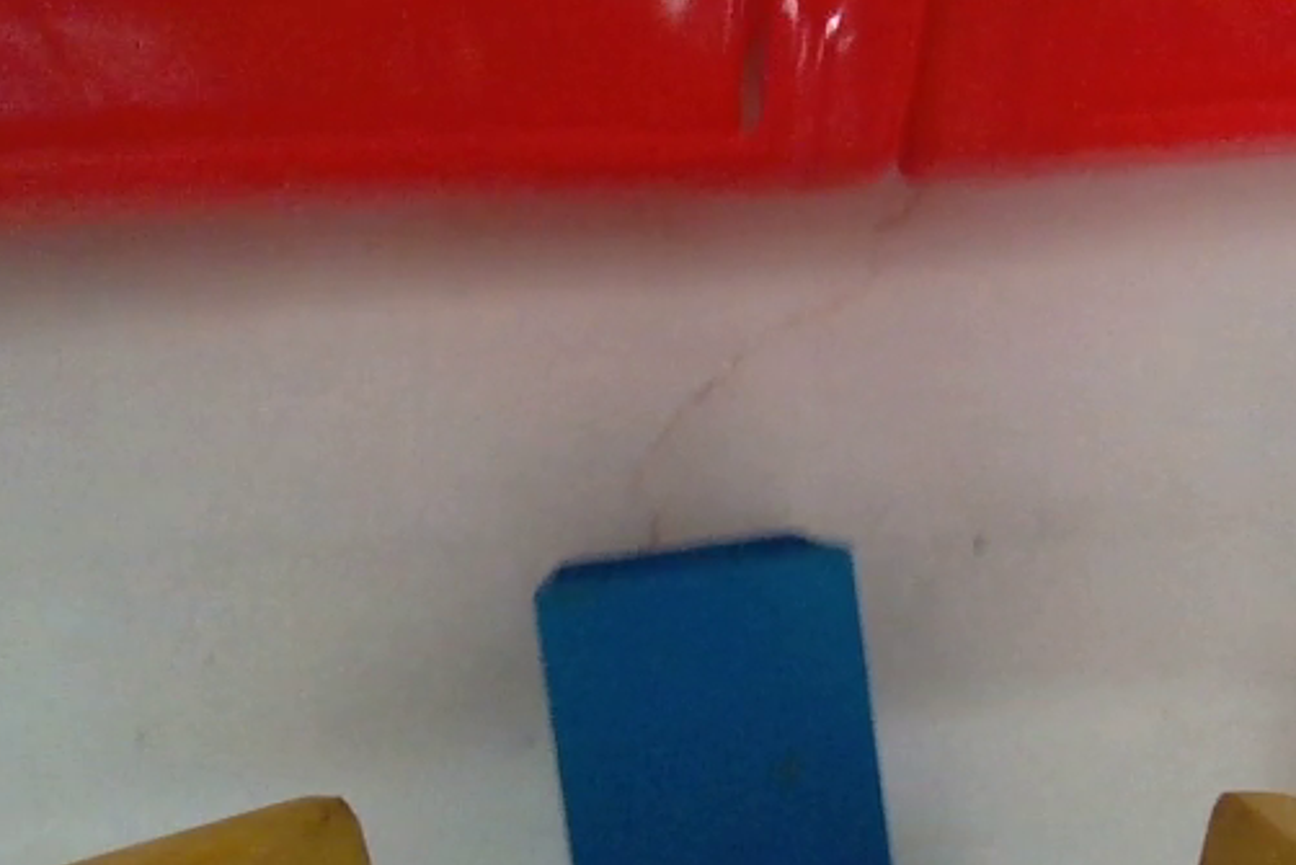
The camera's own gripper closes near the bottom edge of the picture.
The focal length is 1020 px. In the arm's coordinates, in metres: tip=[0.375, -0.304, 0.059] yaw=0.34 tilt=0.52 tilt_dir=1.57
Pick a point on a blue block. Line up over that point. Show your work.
Blue block: at (716, 744)
Where the gripper would land: (769, 827)
Error right in the image ≈ -0.006 m
Error up in the image ≈ 0.008 m
Image right, in the arm's axes = (cos(yaw), sin(yaw)) = (cos(0.34), sin(0.34)) = (0.943, 0.333)
Image up, in the arm's axes = (-sin(yaw), cos(yaw)) = (-0.333, 0.943)
Move = error right · image right + error up · image up = -0.006 · (0.943, 0.333) + 0.008 · (-0.333, 0.943) = (-0.008, 0.006) m
New position = tip + move = (0.375, -0.304) + (-0.008, 0.006) = (0.367, -0.298) m
Distance to move = √((-0.008)² + 0.006²) = 0.010 m
Lined up before the move (within 0.02 m)? 0.010 < 0.02, so yes
